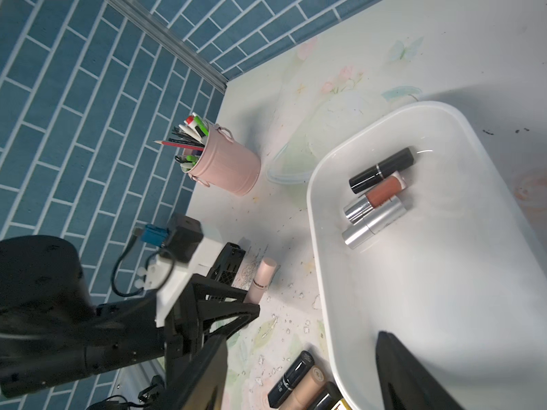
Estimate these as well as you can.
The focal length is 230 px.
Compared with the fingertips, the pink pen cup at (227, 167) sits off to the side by 5.0 inches left.
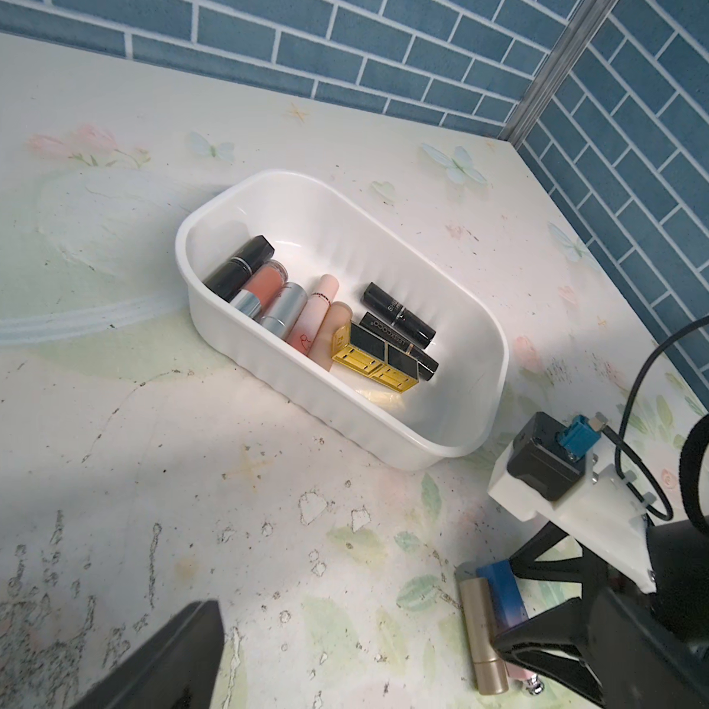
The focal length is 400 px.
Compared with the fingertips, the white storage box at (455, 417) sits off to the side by 1.7 inches right.
